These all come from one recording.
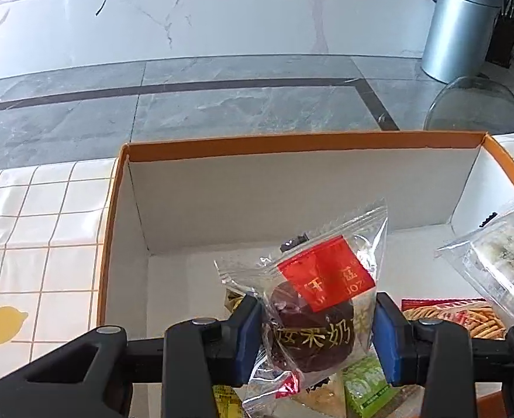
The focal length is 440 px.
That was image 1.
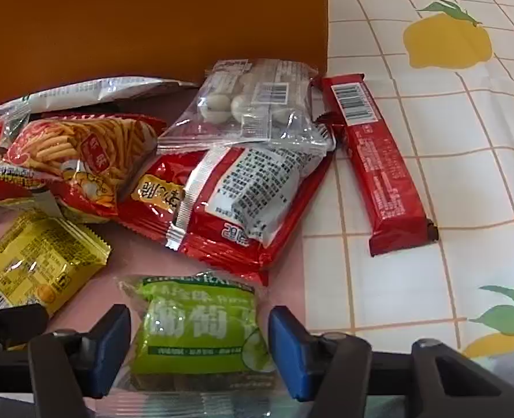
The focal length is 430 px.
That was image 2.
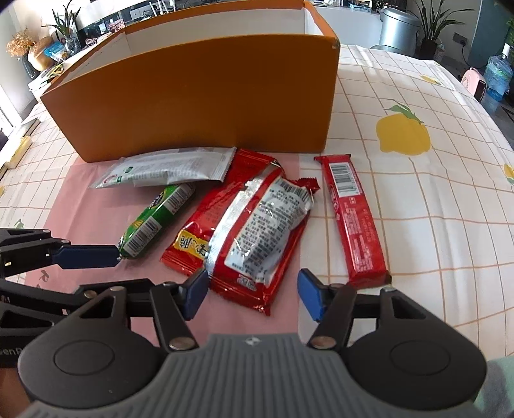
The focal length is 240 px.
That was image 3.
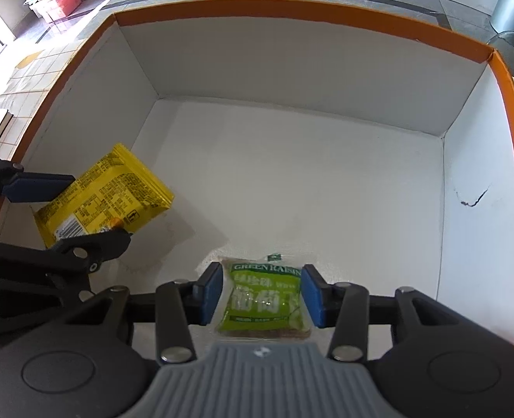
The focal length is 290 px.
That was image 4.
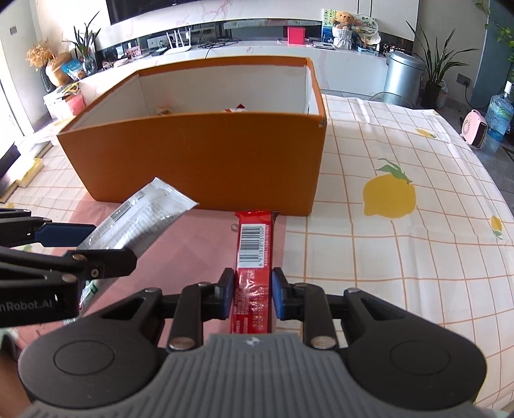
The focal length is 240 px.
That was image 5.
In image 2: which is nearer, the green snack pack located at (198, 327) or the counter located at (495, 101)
green snack pack
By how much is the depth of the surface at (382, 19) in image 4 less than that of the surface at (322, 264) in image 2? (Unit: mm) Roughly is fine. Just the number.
65
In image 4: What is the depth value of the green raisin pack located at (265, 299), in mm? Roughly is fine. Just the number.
144
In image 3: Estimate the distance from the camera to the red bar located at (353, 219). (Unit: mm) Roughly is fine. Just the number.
164
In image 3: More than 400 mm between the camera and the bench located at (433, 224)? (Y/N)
N.
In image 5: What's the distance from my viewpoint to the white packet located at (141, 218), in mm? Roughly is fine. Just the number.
154
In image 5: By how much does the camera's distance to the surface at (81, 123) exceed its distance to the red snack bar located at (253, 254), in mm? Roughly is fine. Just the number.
87
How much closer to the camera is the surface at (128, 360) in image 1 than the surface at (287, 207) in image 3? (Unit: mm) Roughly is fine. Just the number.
68
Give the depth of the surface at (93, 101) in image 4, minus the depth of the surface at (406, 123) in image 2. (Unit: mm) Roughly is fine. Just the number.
-54
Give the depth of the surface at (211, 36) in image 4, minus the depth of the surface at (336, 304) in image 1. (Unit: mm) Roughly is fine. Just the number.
58
